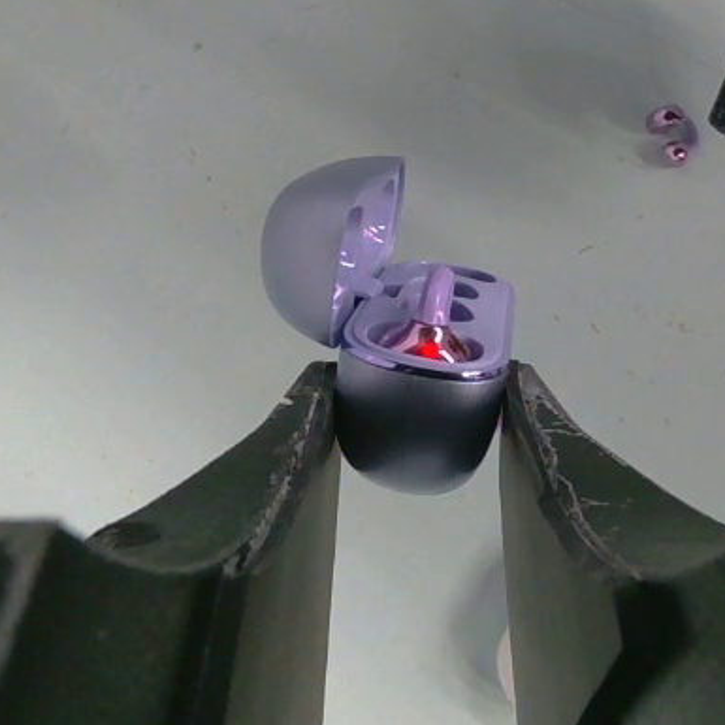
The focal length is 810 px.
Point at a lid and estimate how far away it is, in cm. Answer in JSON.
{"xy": [328, 236], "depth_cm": 13.2}
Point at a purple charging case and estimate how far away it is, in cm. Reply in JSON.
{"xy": [417, 405], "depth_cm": 12.1}
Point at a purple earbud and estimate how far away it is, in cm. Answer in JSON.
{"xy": [673, 123], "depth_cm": 39.6}
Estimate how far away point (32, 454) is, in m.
0.336
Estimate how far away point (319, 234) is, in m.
0.133
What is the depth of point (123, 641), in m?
0.030
